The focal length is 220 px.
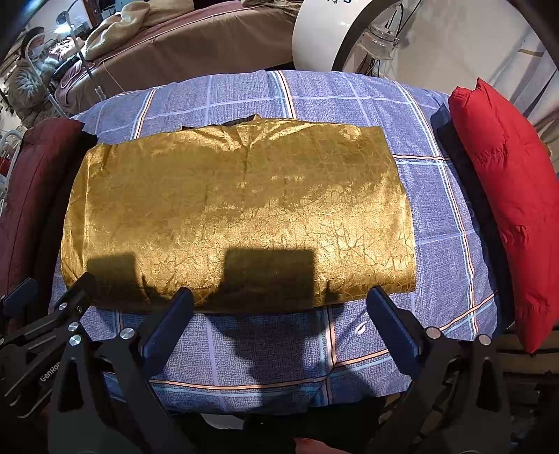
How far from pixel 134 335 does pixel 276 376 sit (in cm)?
23.6

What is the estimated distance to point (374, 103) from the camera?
0.373 m

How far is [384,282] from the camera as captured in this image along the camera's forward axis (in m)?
0.221

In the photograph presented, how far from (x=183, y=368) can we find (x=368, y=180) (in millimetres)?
354

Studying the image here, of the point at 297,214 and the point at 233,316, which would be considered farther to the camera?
the point at 233,316

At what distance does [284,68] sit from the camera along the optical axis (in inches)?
42.87

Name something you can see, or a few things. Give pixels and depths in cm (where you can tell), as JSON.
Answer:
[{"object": "bright red padded jacket", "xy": [513, 195]}, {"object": "cover", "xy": [256, 215], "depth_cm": 22.1}]

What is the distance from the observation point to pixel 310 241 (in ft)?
0.711

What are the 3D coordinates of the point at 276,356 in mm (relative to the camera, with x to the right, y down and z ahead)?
(-4, 168, 241)

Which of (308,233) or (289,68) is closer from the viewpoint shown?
(308,233)

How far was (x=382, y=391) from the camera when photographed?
8.68 inches

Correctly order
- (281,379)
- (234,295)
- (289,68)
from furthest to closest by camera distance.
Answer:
1. (289,68)
2. (281,379)
3. (234,295)

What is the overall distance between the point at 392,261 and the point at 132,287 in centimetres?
30.1

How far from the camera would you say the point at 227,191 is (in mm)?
235

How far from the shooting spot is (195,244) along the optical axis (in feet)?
0.686

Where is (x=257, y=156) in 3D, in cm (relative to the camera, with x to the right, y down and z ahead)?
(-2.7, -8.8, 26.2)

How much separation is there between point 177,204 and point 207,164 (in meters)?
0.067

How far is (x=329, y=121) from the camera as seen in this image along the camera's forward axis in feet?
1.168
